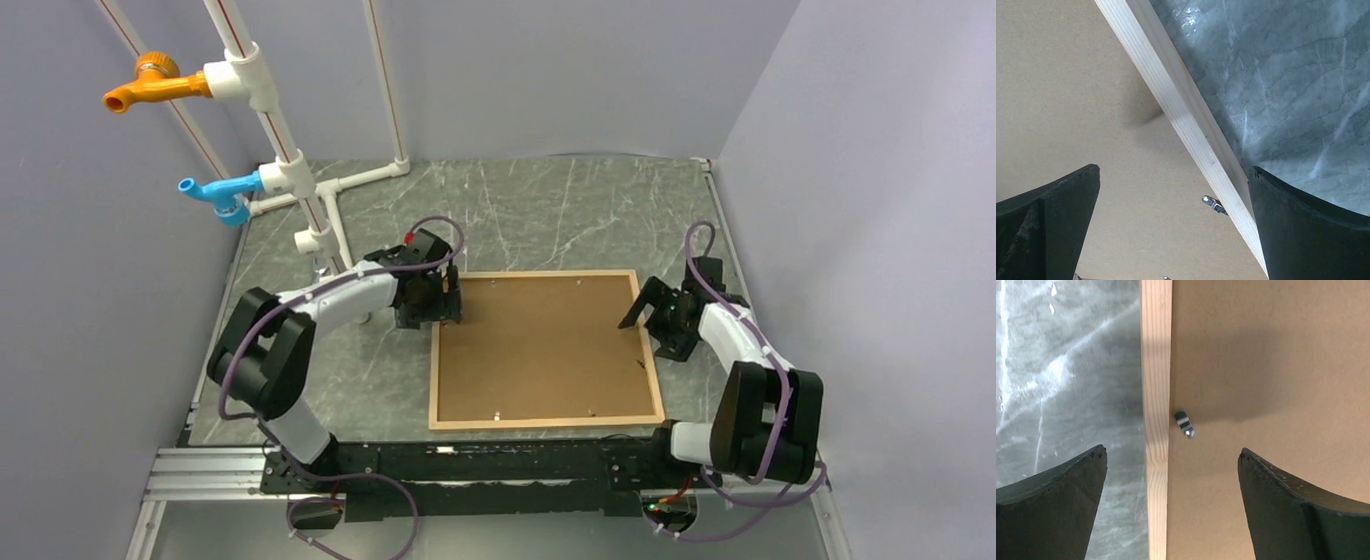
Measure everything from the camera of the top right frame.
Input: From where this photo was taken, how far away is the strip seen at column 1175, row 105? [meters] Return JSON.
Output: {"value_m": 0.139}
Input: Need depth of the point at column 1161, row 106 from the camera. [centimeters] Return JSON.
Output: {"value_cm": 14.4}
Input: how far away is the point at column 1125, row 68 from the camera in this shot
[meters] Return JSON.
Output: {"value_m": 0.150}
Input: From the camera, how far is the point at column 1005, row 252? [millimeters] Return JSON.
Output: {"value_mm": 71}
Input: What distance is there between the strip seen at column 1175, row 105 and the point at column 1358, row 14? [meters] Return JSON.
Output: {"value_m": 0.090}
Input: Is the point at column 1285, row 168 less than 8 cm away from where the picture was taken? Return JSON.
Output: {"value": false}
